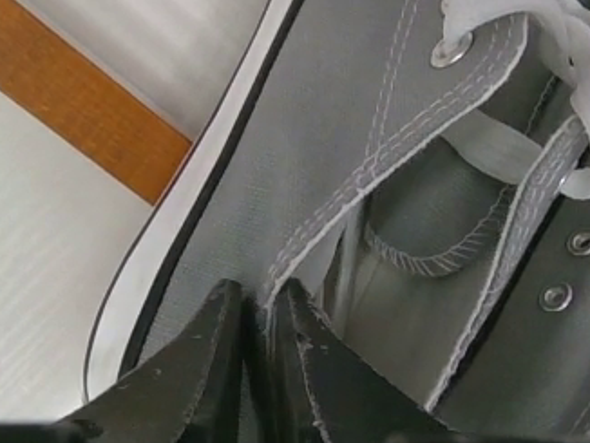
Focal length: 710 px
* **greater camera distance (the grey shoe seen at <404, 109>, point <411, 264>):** point <411, 264>
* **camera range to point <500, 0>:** 5.0in
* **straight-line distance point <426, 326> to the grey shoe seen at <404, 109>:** 2.2in
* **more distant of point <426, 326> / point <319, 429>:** point <426, 326>
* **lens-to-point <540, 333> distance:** 7.1in
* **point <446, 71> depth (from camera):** 5.2in
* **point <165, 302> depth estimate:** 6.2in
